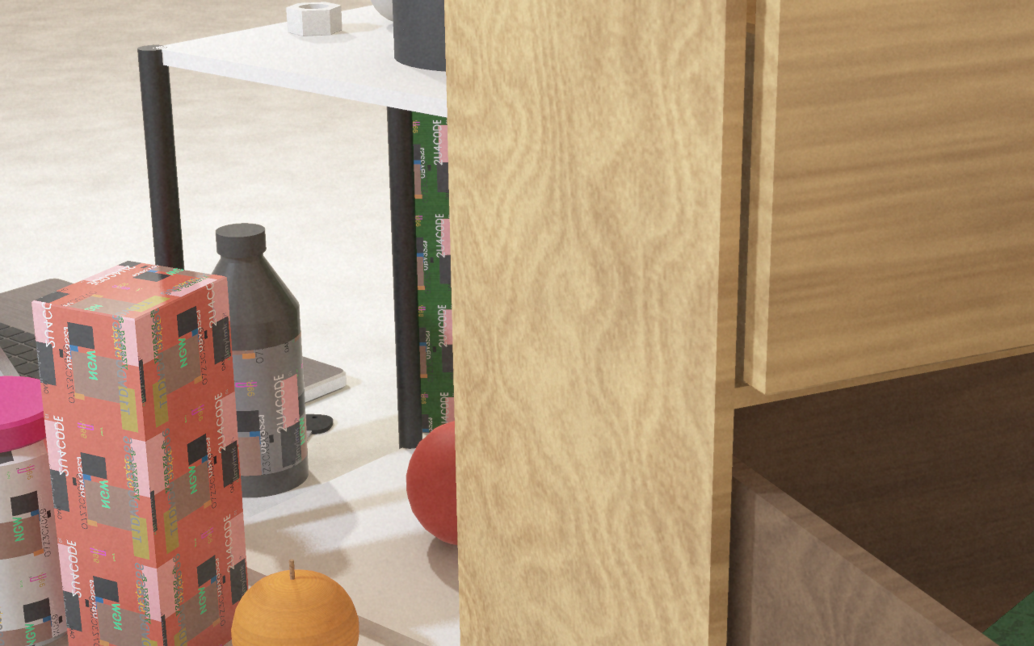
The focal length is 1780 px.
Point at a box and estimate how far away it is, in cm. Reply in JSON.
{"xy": [144, 455], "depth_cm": 84.9}
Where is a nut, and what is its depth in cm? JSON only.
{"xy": [314, 18], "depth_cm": 95.4}
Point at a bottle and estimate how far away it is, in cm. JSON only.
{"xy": [264, 364], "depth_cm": 107.6}
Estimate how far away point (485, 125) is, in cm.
64.8
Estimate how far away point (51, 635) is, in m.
0.929
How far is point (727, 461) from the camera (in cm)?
52.7
